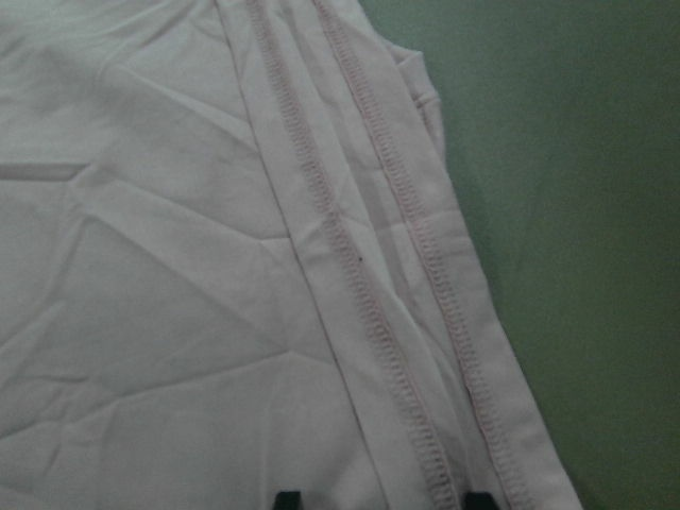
deeper of point (248, 168) and point (64, 414) = point (248, 168)
farther from lens, point (361, 26) or point (251, 363) = point (361, 26)
point (386, 375) depth from viewpoint (metres) = 0.158
range to point (6, 485) (metres) = 0.154
